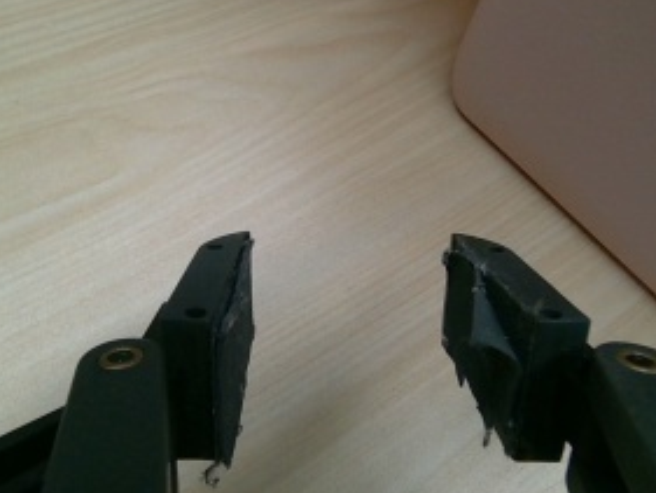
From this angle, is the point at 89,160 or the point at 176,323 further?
the point at 89,160

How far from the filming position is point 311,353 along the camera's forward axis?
0.145 m

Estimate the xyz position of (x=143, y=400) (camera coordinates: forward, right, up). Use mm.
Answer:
(61, -23, -19)

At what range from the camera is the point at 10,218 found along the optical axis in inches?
5.86

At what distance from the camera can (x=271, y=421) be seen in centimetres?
13.4

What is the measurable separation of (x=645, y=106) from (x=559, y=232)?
0.168 ft

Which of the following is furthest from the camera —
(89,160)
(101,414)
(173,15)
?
(173,15)

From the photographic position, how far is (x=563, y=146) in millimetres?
161

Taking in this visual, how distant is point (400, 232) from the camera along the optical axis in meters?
0.167

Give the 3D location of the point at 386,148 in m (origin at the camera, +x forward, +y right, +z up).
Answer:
(0.182, 0.021, 0.035)

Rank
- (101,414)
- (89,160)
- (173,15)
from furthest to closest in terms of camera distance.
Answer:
(173,15) > (89,160) > (101,414)

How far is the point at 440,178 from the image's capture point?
179mm

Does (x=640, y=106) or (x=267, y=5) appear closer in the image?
(x=640, y=106)

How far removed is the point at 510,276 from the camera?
8.7 cm

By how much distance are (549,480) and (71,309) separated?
139mm

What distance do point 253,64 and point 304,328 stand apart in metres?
0.105

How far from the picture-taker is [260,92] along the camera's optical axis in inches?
7.33

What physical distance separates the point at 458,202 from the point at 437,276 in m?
0.031

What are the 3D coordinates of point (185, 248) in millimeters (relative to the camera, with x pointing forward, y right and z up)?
(153, -44, -1)

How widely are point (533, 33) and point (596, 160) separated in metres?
0.042

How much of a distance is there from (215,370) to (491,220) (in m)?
0.126

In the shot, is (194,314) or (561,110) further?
(561,110)

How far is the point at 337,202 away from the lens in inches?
6.64
